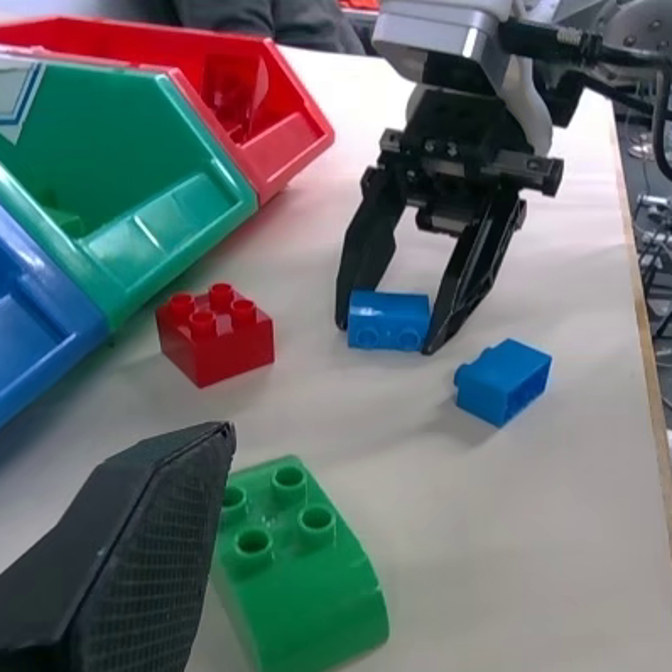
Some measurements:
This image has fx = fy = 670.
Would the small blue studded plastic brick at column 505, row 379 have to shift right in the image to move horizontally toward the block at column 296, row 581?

no

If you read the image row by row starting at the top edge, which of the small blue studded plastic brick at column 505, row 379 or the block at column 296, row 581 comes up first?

the small blue studded plastic brick

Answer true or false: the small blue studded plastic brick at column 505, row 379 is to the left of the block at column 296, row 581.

false

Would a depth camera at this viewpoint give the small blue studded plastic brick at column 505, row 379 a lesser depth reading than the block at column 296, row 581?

no

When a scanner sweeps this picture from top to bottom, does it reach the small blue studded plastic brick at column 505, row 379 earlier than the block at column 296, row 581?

yes

